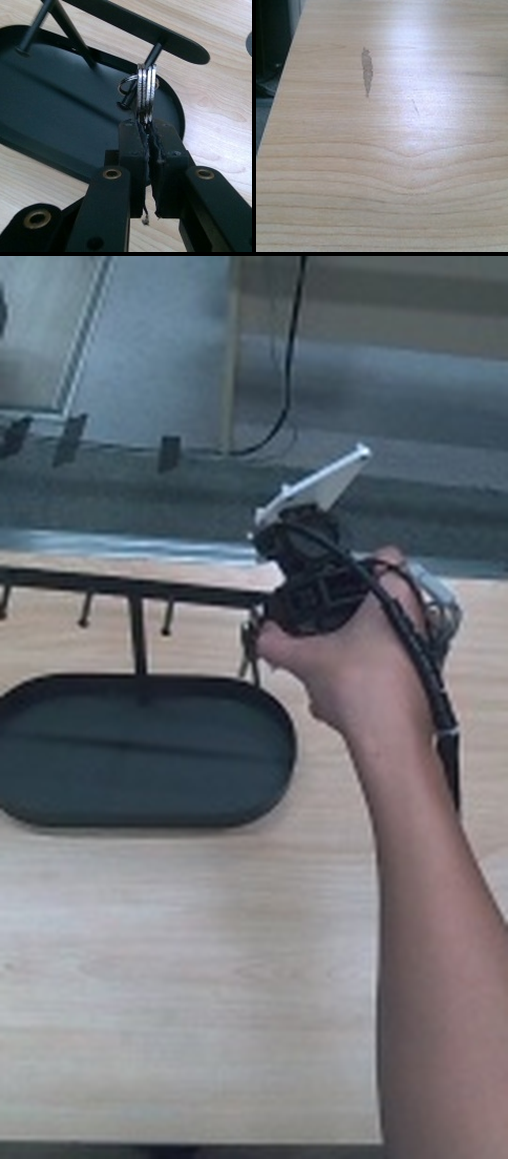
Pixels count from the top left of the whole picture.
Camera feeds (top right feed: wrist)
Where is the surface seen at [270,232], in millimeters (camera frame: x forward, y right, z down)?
(143, -55, 52)

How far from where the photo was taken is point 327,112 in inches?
8.75

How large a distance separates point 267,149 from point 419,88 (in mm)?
135

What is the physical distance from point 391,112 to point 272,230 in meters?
0.122

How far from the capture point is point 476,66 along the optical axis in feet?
0.988

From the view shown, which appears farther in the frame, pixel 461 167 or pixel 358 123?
pixel 358 123

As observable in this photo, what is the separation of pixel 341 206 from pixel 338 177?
2.0cm

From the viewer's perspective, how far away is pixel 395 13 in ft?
1.317

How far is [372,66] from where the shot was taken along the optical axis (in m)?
0.283

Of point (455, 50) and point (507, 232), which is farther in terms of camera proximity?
point (455, 50)

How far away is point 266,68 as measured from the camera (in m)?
1.166

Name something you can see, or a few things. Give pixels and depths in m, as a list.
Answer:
- dark scuff (366, 71): 0.274 m

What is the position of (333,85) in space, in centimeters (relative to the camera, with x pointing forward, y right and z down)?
(25.1, -4.1, -3.4)

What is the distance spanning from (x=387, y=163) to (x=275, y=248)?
0.265 feet

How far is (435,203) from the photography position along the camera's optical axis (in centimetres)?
16.8

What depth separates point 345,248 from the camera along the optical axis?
0.141m

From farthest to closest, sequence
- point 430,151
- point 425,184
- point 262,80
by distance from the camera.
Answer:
point 262,80, point 430,151, point 425,184

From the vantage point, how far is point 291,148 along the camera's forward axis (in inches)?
7.45
